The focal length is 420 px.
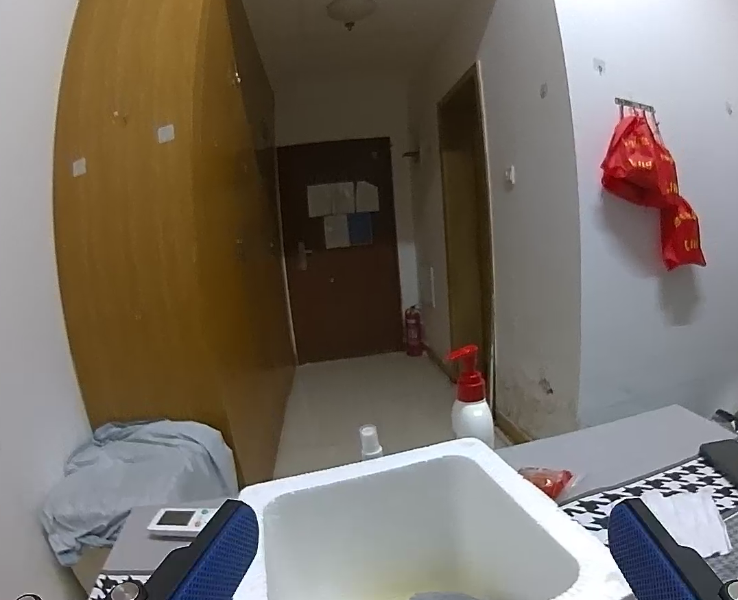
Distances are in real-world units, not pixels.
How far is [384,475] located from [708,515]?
382 mm

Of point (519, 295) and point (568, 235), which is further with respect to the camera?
point (519, 295)

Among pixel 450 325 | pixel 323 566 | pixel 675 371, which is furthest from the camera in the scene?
pixel 450 325

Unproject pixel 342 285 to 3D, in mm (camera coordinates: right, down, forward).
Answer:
(-244, -135, 3907)

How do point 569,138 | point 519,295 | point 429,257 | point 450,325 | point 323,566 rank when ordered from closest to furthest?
point 323,566, point 569,138, point 519,295, point 450,325, point 429,257

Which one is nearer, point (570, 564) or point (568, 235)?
point (570, 564)

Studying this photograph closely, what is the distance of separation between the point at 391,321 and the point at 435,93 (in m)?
2.12

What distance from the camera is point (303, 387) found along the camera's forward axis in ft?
10.74

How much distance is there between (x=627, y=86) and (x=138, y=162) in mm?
1757

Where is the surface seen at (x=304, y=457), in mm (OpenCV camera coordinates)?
(-358, 820, 2117)

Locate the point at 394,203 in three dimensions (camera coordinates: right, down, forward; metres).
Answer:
(0.219, -0.903, 3.864)

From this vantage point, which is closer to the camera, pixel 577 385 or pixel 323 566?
pixel 323 566

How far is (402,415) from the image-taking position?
255.3 centimetres

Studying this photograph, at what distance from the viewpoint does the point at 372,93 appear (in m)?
3.71

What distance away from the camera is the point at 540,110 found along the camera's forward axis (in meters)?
1.47

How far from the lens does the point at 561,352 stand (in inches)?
58.85

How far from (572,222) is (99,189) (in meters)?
1.66

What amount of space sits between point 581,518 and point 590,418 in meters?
1.21

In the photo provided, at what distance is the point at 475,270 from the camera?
280.8 centimetres

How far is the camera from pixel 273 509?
0.778 feet

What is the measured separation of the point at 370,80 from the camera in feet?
11.72

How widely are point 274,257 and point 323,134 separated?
1340mm

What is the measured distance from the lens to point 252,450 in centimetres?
164.2
